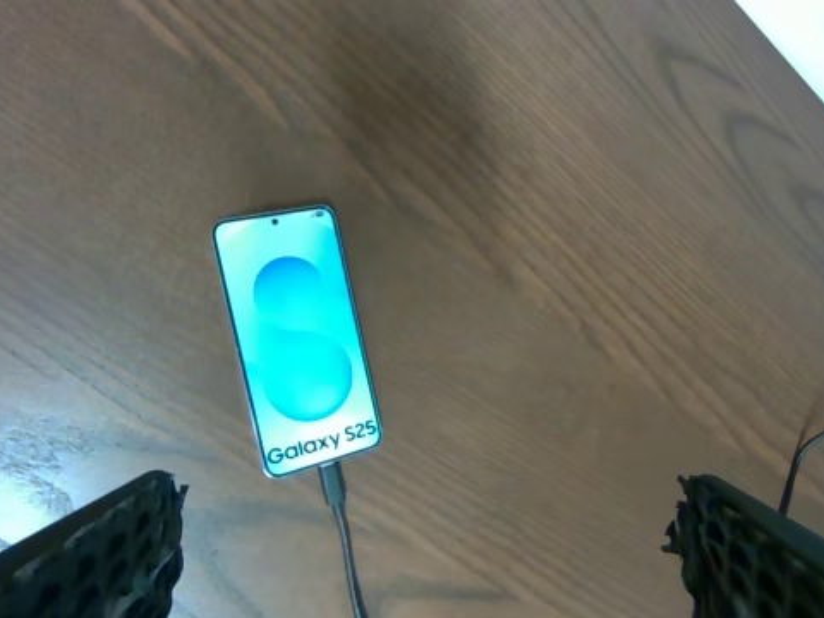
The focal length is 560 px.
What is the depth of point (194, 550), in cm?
29.6
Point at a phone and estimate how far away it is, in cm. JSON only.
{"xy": [277, 248], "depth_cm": 31.1}
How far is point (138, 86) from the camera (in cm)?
29.3
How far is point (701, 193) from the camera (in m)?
0.466
